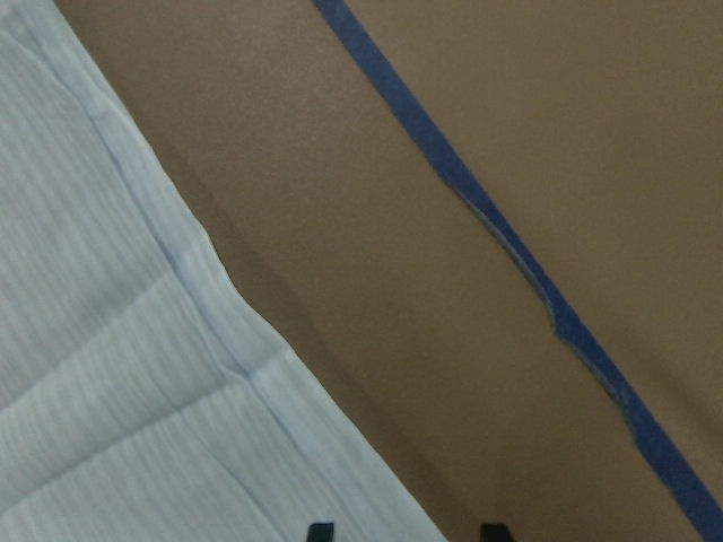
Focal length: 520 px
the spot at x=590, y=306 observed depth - 17.0 centimetres.
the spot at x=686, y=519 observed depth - 15.7 centimetres.
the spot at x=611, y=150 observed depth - 18.0 centimetres.
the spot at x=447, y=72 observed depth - 18.9 centimetres.
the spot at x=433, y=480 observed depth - 16.4 centimetres.
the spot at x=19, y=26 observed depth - 19.6 centimetres.
